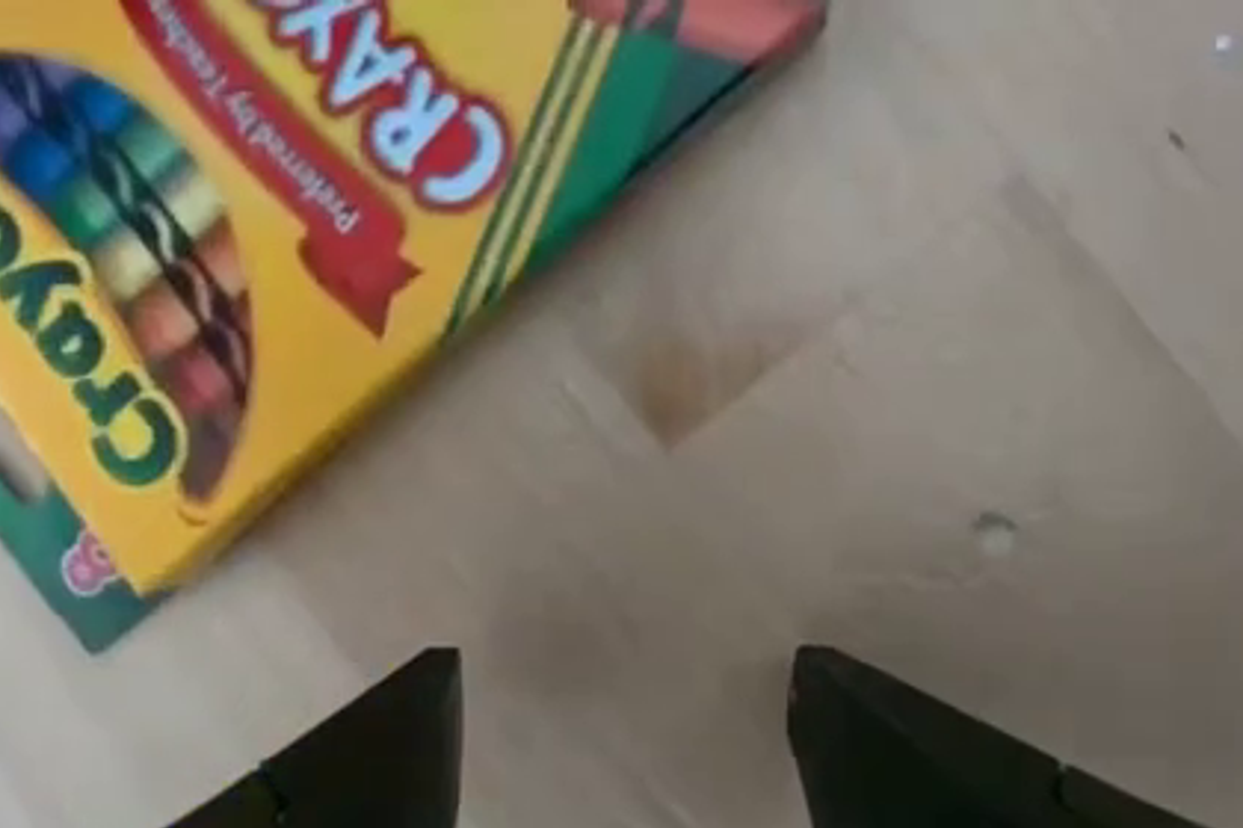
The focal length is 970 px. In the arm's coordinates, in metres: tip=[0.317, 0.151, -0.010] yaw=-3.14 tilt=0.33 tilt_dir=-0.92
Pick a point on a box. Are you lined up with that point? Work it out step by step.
Box: at (261, 241)
Where the gripper would land: (645, 688)
Error right in the image ~ -0.043 m
Error up in the image ~ 0.050 m
Image right, in the arm's axes = (cos(yaw), sin(yaw)) = (cos(-3.14), sin(-3.14)) = (-1.000, -0.002)
Image up, in the arm's axes = (-sin(yaw), cos(yaw)) = (0.002, -1.000)
Move = error right * image right + error up * image up = -0.043 * (-1.000, -0.002) + 0.050 * (0.002, -1.000) = (0.043, -0.050) m
Target = tip + move = (0.317, 0.151) + (0.043, -0.050) = (0.360, 0.101) m
Distance to move = sqrt(0.043**2 + (-0.050)**2) = 0.066 m
Lined up (within 0.02 m)? 0.066 >= 0.02, so no
